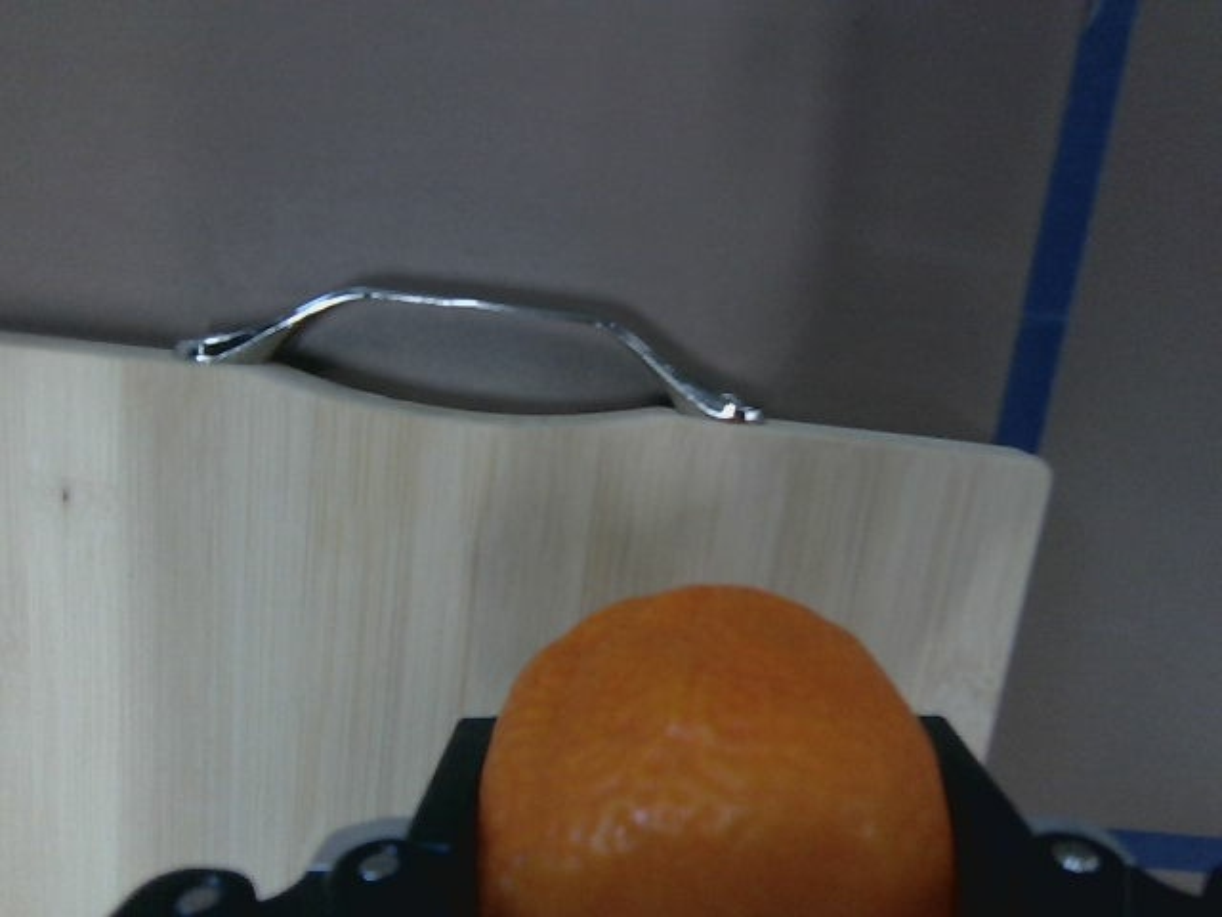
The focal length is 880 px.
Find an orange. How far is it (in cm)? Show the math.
Pixel: (707, 753)
Edges: (489, 751), (932, 751)
Size in the image = 932 − 489 = 443 px
Actual size ≈ 6.4 cm
Depth = focal length × actual size ÷ size in the image = 880 × 6.4 ÷ 443 = 12.7 cm
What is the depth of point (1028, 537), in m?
0.20
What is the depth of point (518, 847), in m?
0.12
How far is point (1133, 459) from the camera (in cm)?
20.9
